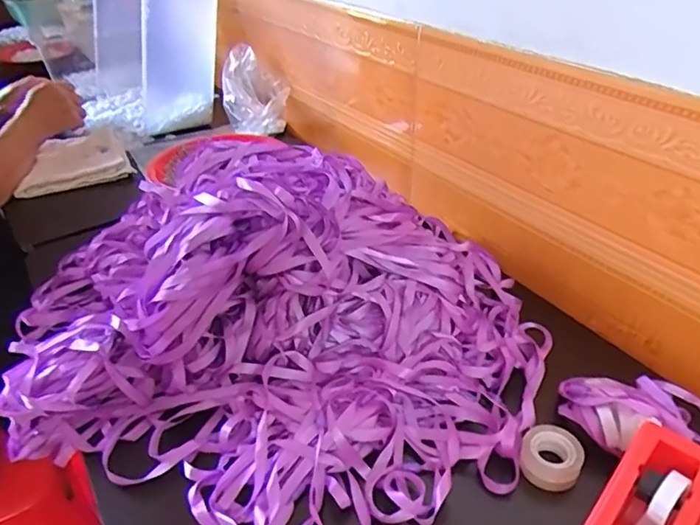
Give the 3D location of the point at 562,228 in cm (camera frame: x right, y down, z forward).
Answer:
(23.7, -3.7, 63.2)

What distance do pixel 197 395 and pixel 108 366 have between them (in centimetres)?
8.8

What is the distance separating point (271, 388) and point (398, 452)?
0.130 m

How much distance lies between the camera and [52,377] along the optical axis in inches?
21.36

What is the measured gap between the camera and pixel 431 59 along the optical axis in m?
0.724

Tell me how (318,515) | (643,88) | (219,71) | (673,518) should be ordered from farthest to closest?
(219,71) > (643,88) > (318,515) > (673,518)

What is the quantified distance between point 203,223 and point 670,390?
45.8cm

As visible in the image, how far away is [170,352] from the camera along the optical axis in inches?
20.00

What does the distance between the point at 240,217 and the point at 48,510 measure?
63.3 centimetres

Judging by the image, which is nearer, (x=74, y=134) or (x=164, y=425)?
(x=164, y=425)

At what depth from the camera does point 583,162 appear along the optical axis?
58.0cm

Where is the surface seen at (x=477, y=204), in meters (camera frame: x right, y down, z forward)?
(0.168, -0.076, 0.748)

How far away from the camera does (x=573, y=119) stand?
0.576 metres

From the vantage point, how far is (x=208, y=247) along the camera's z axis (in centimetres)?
53.1

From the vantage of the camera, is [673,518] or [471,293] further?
[471,293]

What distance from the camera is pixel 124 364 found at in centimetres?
54.7

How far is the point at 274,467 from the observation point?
1.519ft

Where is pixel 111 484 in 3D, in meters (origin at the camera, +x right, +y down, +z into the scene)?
(-0.201, 0.187, 0.476)

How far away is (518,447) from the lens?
477mm

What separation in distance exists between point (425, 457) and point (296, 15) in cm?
79.1

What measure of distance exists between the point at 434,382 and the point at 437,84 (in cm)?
39.5

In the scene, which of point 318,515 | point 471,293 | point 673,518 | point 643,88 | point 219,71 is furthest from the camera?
point 219,71
